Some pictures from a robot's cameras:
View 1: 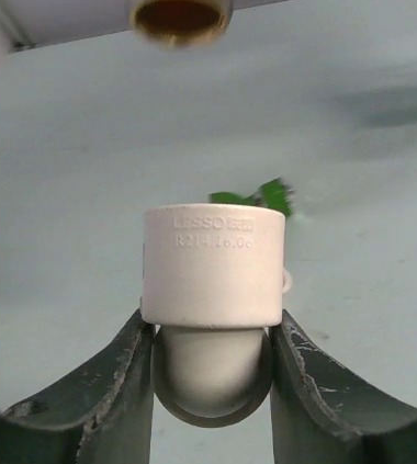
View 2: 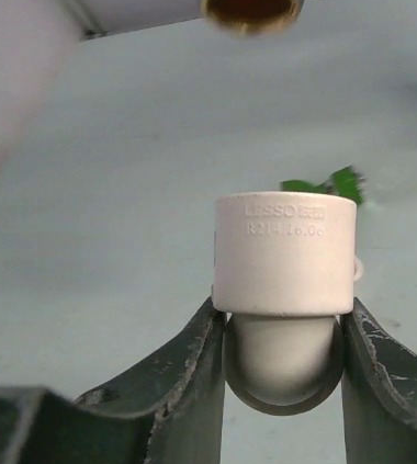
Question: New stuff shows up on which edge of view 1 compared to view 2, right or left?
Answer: right

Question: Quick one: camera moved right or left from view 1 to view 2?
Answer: left

